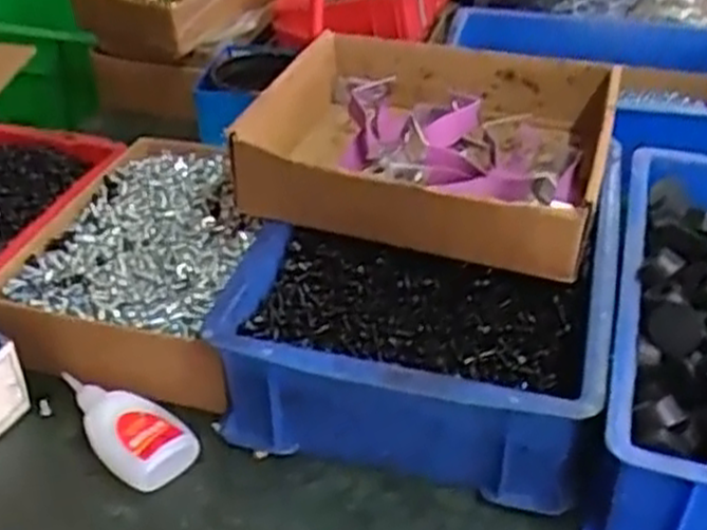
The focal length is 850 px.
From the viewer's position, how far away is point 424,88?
624 mm

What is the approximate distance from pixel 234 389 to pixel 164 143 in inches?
10.48

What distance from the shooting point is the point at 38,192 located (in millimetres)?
598

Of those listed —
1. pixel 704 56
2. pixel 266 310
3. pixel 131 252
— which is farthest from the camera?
pixel 704 56

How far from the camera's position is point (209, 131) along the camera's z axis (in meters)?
0.68

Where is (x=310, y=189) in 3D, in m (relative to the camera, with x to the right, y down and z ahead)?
(-0.025, -0.043, 0.488)

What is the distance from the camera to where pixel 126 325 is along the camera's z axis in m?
0.49

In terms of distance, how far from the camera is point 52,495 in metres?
0.46

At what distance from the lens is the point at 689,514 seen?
383mm

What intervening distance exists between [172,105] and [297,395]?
0.48m

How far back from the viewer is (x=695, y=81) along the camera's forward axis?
30.94 inches

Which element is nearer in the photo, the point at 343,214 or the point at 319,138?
the point at 343,214

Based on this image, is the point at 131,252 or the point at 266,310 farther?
the point at 131,252

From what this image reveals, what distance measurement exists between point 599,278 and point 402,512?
17.2 centimetres

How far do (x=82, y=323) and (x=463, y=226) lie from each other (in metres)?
0.22

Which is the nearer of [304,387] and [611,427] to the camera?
[611,427]

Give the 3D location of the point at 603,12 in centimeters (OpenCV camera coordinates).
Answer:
(26.2, -26.4, 88.6)

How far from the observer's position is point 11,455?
0.48 meters

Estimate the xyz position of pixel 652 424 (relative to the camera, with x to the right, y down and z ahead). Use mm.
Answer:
(137, 73, 388)

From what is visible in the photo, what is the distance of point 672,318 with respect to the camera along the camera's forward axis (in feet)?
1.43

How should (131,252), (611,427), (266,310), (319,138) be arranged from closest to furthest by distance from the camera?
(611,427)
(266,310)
(131,252)
(319,138)

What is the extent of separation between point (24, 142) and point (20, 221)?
111 mm

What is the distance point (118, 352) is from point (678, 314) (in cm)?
31.3
